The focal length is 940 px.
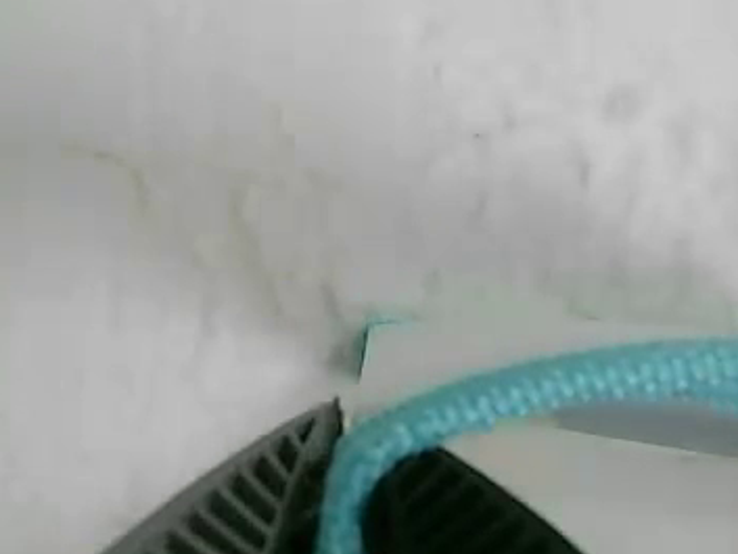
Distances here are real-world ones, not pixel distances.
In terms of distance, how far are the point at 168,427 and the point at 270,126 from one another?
3.87 inches

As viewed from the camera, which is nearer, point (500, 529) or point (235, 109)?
point (500, 529)

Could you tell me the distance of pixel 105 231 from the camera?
29.6 centimetres

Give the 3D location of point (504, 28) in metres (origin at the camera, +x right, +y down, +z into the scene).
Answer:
(0.044, -0.080, 0.299)

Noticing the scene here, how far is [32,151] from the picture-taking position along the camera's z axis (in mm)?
299

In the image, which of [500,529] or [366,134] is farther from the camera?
[366,134]

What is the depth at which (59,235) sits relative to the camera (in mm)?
297

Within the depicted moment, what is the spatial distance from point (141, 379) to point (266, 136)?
8.4 cm

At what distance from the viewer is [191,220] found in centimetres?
29.6

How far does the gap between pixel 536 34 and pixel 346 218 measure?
85 millimetres

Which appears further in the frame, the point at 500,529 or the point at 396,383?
the point at 396,383

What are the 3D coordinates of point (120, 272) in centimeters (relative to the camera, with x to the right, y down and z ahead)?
(-7.7, -0.1, 29.5)

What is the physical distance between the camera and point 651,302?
29.4 centimetres

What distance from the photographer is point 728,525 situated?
0.868ft

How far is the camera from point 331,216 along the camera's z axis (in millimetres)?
295

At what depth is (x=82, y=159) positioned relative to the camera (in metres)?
0.298

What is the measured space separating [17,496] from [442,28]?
19.5 centimetres

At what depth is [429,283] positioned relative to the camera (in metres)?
0.294

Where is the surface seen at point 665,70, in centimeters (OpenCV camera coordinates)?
(9.5, -6.6, 29.8)

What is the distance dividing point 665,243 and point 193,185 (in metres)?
0.150

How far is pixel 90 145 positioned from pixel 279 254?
0.226 ft
